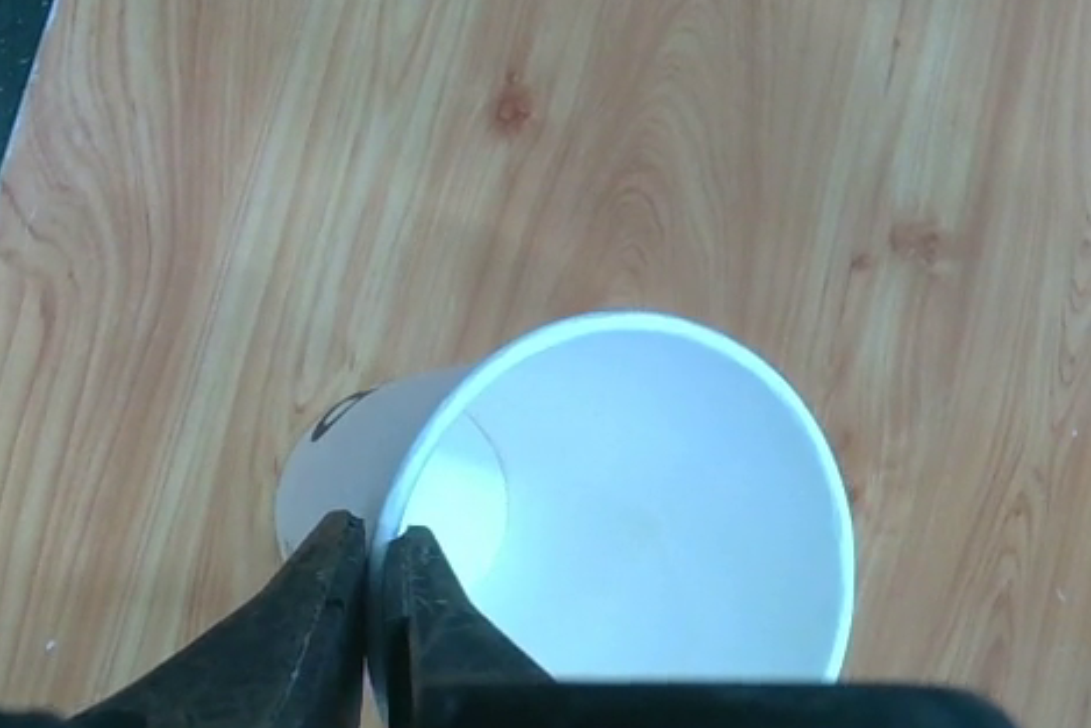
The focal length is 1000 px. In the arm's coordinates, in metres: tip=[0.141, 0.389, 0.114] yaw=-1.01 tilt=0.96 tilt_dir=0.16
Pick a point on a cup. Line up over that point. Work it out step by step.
Cup: pixel (608, 461)
Where the gripper would land: (192, 492)
Error right in the image ≈ 0.058 m
Error up in the image ≈ 0.010 m
Image right, in the arm's axes = (cos(yaw), sin(yaw)) = (cos(-1.01), sin(-1.01)) = (0.532, -0.847)
Image up, in the arm's axes = (-sin(yaw), cos(yaw)) = (0.847, 0.532)
Move = error right × image right + error up × image up = 0.058 × (0.532, -0.847) + 0.010 × (0.847, 0.532) = (0.039, -0.044) m
New position = tip + move = (0.141, 0.389) + (0.039, -0.044) = (0.180, 0.345) m
Distance to move = √(0.039² + (-0.044)²) = 0.059 m
Lined up before moving (within 0.02 m)? 0.059 ≥ 0.02, so no
